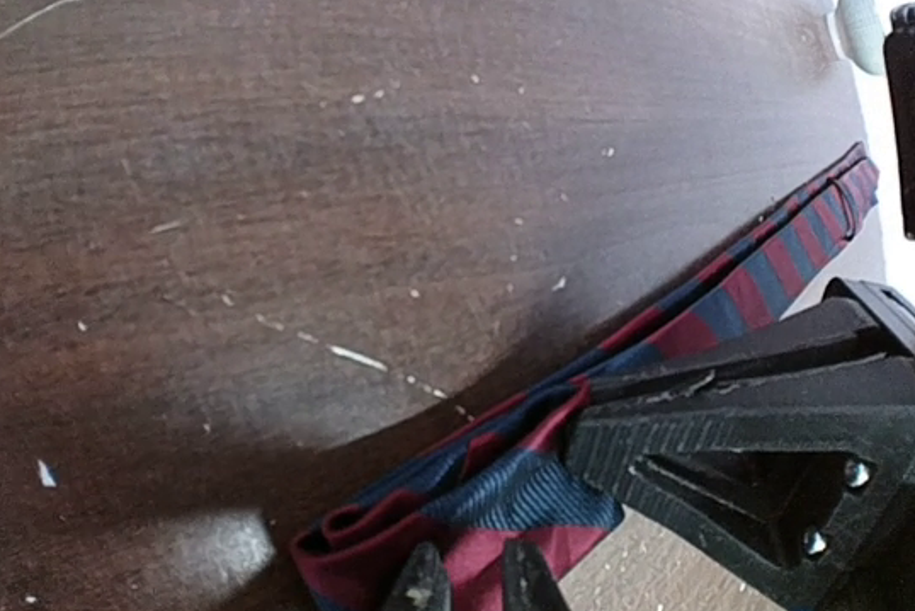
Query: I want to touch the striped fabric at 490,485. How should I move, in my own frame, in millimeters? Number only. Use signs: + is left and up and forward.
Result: (-3, +4, +16)
